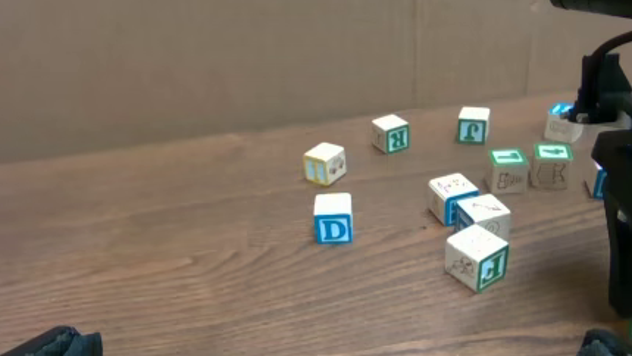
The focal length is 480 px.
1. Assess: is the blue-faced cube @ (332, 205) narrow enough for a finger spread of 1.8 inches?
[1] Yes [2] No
[1]
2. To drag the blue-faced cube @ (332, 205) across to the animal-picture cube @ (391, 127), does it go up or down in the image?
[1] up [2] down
[1]
